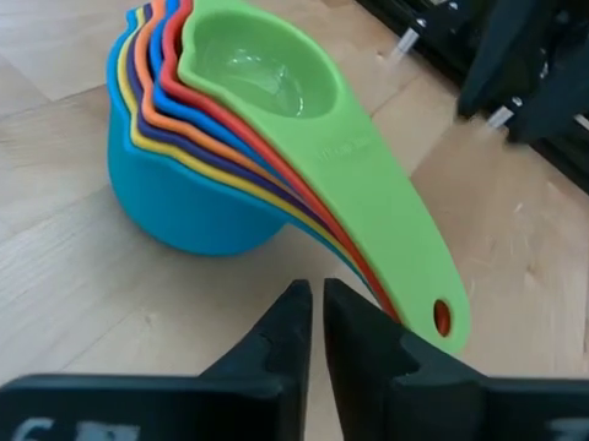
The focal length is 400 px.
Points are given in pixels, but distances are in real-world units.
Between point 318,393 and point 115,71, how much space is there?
0.423 ft

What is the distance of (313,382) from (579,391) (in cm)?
12.6

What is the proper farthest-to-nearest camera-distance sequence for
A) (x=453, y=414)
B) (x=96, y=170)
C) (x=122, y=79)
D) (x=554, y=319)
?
(x=554, y=319) → (x=96, y=170) → (x=122, y=79) → (x=453, y=414)

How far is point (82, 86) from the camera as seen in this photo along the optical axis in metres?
0.180

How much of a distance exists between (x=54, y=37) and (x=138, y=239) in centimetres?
11.9

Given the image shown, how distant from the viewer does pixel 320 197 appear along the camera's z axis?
4.15 inches

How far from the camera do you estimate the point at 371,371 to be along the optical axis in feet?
0.214

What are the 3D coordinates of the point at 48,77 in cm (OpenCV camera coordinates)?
(-11.1, -6.5, 17.4)

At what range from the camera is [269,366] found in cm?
6.0

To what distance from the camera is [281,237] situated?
18.3 centimetres

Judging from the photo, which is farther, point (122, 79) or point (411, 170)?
point (411, 170)

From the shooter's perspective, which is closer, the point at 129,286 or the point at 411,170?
the point at 129,286

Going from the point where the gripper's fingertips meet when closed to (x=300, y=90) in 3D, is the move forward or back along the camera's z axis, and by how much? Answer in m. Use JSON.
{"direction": "forward", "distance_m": 0.026}

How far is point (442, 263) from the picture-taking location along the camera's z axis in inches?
4.81

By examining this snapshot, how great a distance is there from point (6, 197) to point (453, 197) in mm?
244

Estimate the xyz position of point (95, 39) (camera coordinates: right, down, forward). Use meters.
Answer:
(-0.103, -0.093, 0.200)

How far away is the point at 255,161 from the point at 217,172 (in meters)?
0.011

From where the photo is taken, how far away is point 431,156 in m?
0.283

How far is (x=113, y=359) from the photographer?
0.408 feet

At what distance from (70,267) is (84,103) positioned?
8.2 cm

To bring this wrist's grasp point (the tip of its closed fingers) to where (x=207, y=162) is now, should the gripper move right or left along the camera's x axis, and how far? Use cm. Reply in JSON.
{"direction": "left", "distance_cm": 2.9}

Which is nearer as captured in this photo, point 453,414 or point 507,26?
point 453,414

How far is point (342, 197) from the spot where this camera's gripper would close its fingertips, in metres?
0.028

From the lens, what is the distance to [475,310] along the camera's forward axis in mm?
213

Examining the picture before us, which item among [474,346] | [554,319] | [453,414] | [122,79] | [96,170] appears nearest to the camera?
[453,414]

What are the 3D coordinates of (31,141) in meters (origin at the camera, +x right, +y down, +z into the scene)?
(-0.105, -0.032, 0.153)

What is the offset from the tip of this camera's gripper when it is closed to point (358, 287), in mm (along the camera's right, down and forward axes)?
(25, 11, 79)
